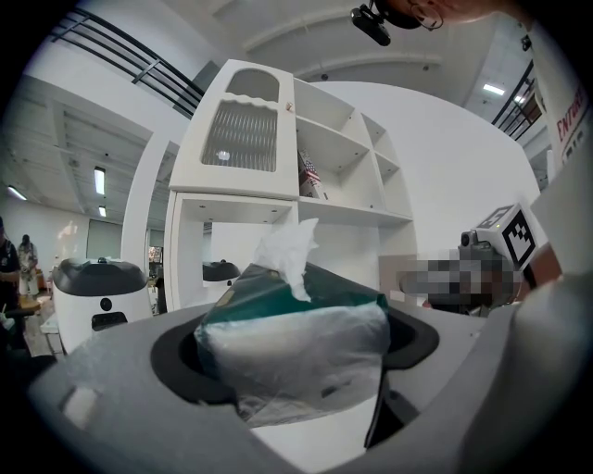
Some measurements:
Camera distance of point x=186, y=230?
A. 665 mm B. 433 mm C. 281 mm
C.
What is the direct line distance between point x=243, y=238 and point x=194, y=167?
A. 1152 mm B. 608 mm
A.
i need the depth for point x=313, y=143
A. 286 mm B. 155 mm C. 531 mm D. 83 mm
C.
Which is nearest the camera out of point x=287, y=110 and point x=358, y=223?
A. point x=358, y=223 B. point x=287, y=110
B.
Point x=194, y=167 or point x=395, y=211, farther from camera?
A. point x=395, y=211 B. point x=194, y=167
A.
